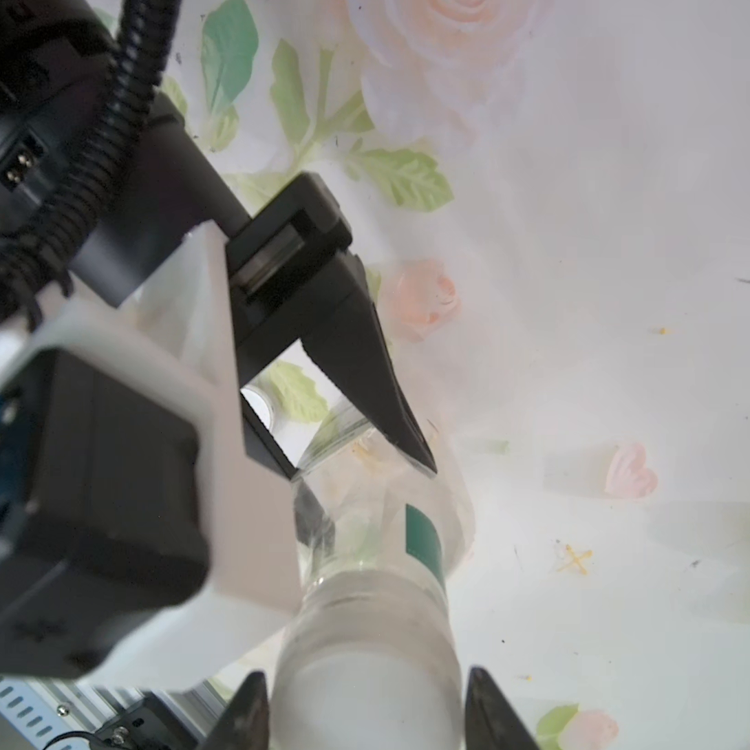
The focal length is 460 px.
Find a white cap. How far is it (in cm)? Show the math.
Pixel: (367, 685)
Edge pixels: (273, 690), (460, 690)
Size in pixels = 460 - 273 = 187 px
Real size ≈ 3.6 cm
Depth = focal length * real size / size in pixels = 460 * 3.6 / 187 = 8.9 cm
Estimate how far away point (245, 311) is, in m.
0.125
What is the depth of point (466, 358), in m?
0.293
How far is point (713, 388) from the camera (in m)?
0.291
